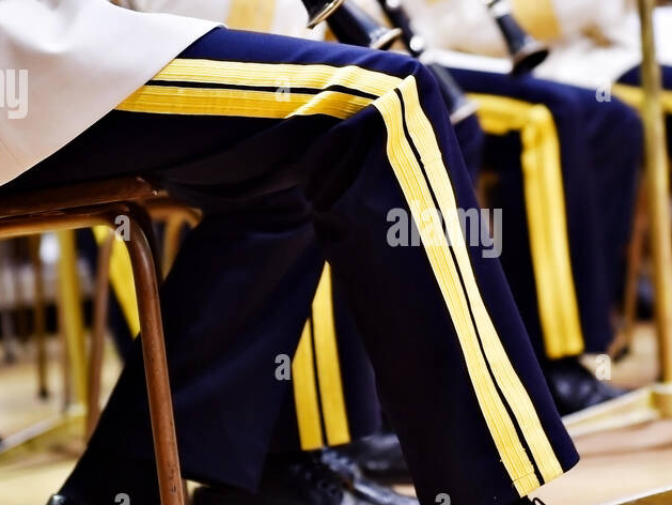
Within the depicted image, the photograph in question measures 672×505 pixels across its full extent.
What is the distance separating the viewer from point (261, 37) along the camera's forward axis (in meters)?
1.46

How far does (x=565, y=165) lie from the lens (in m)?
2.91

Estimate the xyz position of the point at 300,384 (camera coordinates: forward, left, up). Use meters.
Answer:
(1.94, 0.04, -0.16)

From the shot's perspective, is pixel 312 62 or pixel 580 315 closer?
pixel 312 62

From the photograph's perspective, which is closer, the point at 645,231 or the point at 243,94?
the point at 243,94

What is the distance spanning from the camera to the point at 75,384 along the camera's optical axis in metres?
3.45

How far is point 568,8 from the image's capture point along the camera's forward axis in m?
3.16

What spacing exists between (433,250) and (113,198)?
0.96ft

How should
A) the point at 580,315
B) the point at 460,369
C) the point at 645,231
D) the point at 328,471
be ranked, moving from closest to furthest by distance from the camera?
the point at 460,369 < the point at 328,471 < the point at 580,315 < the point at 645,231

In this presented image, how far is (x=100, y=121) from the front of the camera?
4.68 feet

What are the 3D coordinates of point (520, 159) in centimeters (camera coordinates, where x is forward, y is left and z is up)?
(292, -35, 17)

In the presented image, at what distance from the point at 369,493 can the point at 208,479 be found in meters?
0.33

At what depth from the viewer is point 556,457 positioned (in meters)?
1.39

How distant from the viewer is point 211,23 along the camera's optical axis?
1.45 meters

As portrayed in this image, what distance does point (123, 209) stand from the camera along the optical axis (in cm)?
144

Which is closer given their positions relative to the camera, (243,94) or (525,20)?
(243,94)

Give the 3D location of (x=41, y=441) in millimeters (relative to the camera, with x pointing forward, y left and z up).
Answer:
(3090, 573, -367)

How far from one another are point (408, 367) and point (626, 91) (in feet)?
6.26

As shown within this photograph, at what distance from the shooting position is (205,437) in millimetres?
1696

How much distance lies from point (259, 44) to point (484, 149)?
5.09 feet

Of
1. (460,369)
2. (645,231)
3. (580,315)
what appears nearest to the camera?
(460,369)

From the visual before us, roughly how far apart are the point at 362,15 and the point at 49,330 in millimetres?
4678

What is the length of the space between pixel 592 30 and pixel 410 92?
2.04m
